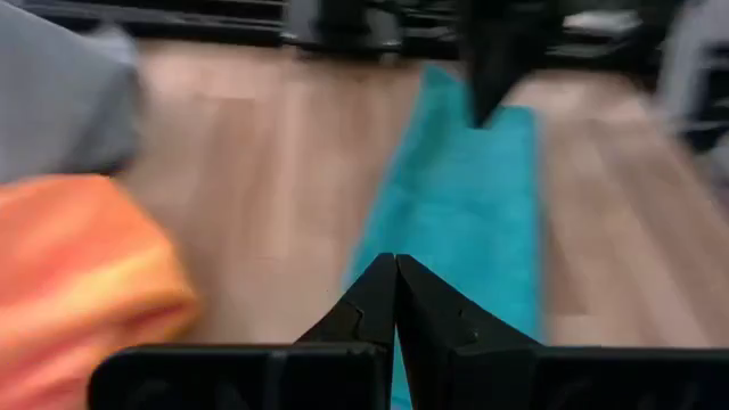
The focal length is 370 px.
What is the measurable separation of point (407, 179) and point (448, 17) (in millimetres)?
217

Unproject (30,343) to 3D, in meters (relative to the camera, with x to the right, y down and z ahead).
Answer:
(-0.154, 0.062, 0.167)

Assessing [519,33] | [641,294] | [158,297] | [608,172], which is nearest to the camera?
[158,297]

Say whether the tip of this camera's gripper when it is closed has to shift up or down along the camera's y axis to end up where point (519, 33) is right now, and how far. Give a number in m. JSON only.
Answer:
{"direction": "up", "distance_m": 0.139}

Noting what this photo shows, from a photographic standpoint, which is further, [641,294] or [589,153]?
[589,153]

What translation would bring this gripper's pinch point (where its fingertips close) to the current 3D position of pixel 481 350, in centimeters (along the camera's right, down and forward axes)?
(0.7, 0.3, -5.4)

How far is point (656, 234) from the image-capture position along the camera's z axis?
31.7 centimetres

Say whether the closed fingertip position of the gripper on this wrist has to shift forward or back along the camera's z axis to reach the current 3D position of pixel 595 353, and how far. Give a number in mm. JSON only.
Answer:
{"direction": "back", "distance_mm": 74}

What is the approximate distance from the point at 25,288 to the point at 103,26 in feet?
1.04

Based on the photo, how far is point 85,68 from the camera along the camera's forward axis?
0.885ft

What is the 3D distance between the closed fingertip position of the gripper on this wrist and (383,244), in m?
0.17

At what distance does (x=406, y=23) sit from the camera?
0.42 m

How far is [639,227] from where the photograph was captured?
31.9cm

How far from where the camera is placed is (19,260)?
219mm

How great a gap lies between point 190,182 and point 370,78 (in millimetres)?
215

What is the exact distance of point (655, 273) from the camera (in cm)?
29.2

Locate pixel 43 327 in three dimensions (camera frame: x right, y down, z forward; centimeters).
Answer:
(-15.1, 5.6, 17.1)

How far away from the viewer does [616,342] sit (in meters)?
0.26

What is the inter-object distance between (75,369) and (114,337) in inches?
0.81

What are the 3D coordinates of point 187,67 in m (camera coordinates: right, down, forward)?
(-0.182, -0.142, 0.370)

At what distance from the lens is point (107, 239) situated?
0.23 m

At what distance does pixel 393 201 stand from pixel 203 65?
24.7 centimetres

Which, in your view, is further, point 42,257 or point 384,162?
point 384,162

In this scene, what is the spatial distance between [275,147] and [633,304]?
0.31 m

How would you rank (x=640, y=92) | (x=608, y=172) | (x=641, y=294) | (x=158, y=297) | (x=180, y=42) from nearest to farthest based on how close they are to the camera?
1. (x=158, y=297)
2. (x=641, y=294)
3. (x=608, y=172)
4. (x=180, y=42)
5. (x=640, y=92)

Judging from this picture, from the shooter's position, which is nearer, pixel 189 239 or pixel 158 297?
pixel 158 297

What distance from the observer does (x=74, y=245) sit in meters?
0.22
